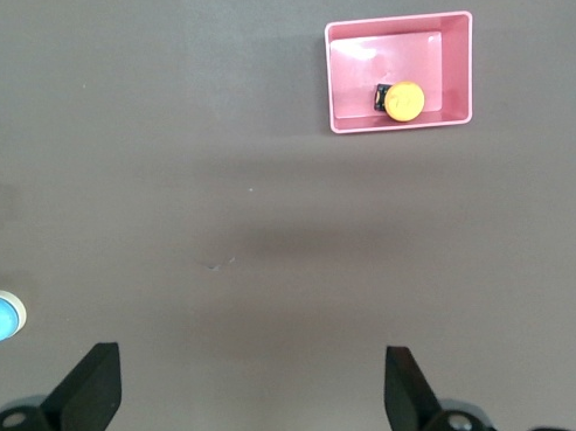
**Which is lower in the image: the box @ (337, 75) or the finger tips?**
The finger tips

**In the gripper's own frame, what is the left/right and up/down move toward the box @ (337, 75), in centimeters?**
Right 7.2cm, then up 15.3cm

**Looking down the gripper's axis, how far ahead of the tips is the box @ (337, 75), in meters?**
Roughly 0.377m

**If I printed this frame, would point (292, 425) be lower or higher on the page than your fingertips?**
Lower

